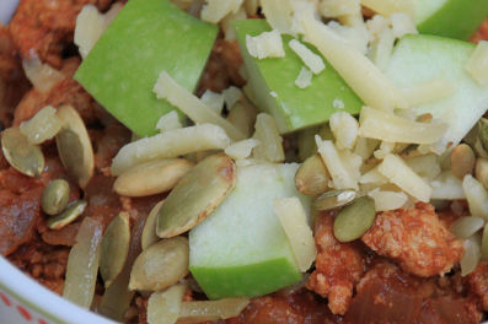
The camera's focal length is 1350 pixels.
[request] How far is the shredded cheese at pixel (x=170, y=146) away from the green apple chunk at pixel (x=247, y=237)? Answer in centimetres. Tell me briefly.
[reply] About 2.4 cm apart.
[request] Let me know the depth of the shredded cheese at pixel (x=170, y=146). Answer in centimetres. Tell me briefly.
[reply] 23.7 cm.
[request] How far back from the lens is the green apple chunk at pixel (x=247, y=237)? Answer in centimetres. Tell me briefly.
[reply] Roughly 22.5 cm.
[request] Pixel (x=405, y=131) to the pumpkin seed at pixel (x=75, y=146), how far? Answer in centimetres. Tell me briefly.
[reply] Somewhere around 6.1 cm.
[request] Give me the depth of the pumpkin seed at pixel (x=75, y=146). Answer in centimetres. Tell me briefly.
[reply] Roughly 24.4 cm from the viewpoint.
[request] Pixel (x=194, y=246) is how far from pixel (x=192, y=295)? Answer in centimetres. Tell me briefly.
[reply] ~1.0 cm
